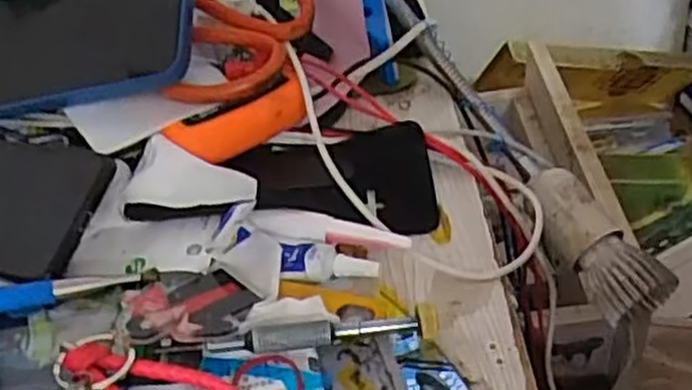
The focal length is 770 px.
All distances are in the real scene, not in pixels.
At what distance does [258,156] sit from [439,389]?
0.646 feet

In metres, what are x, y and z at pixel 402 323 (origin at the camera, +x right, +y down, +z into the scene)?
(0.026, 0.059, 0.348)

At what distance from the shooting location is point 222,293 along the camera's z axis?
1.183ft

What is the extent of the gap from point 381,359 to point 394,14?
267 mm

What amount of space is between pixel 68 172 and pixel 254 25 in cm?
13.7

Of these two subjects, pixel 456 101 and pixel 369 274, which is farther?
pixel 456 101

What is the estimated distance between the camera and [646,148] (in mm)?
1017

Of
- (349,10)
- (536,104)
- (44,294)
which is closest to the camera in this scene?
(44,294)

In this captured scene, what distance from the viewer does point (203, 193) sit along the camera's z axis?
412 millimetres

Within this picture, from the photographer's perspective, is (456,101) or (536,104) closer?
(456,101)

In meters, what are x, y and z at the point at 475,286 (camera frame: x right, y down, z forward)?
(0.065, 0.046, 0.380)

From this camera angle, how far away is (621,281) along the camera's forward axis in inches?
16.29

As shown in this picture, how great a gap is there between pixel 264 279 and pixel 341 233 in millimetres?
48

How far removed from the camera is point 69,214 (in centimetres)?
39.0

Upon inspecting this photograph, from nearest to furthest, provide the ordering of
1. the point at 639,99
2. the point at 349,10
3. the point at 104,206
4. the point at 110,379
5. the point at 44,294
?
1. the point at 110,379
2. the point at 44,294
3. the point at 104,206
4. the point at 349,10
5. the point at 639,99

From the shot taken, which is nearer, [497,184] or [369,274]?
[369,274]

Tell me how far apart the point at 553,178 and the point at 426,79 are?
0.110 m

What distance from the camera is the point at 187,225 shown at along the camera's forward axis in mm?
403

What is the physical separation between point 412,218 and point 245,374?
13.2cm

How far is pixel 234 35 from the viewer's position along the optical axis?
0.459 meters

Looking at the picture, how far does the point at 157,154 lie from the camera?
417 millimetres

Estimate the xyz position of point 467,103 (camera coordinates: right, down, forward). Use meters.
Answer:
(0.082, -0.060, 0.513)

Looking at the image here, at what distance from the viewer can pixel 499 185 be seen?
44.5 centimetres
